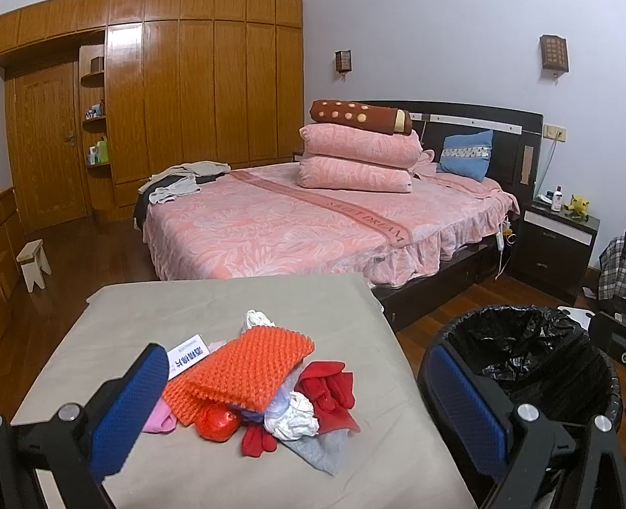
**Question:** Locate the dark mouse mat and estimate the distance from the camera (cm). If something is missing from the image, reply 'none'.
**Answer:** none

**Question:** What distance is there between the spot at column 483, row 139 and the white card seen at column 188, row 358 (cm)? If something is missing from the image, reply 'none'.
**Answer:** approximately 216.0 centimeters

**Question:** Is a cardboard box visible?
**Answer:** no

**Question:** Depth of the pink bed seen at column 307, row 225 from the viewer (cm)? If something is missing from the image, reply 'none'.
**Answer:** approximately 112.4 centimeters

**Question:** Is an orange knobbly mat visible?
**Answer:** yes

